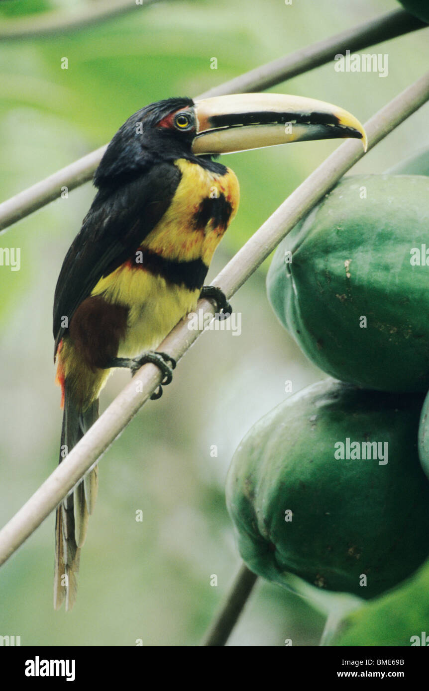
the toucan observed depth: 0.772m
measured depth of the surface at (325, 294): 0.654m
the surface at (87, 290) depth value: 0.792m
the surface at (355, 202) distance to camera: 0.666m
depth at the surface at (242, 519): 0.692m
